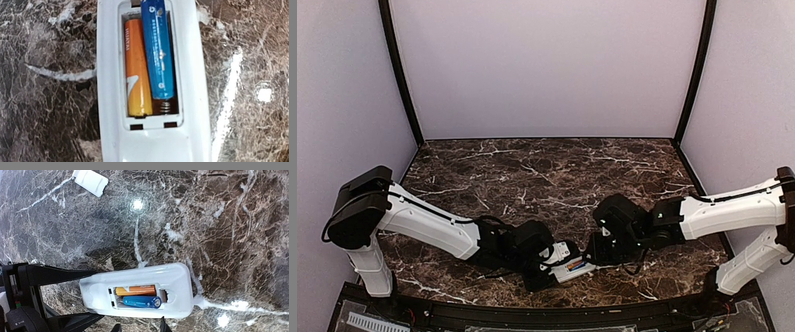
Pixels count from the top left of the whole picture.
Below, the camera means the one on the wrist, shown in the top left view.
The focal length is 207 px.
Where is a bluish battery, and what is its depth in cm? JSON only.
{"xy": [156, 48], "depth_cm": 8.4}
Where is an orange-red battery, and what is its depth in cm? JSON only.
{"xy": [138, 69], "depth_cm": 8.6}
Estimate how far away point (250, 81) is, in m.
0.11
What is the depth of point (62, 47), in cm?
10.7
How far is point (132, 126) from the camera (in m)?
0.08
